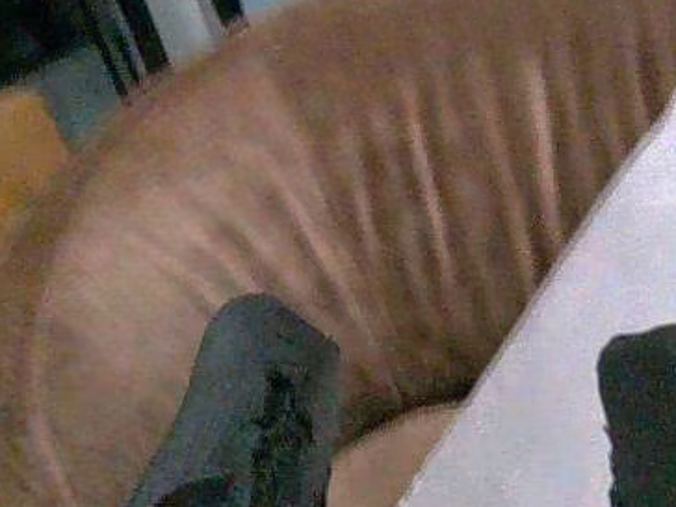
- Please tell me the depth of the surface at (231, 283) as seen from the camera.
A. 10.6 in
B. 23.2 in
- B
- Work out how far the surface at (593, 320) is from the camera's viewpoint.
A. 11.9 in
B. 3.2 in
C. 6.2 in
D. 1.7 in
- A
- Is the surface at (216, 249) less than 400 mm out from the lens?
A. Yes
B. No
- B
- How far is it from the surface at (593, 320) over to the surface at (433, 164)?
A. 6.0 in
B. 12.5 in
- B
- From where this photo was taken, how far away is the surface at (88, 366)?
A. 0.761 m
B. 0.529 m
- B
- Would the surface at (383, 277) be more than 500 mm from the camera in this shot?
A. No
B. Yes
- B
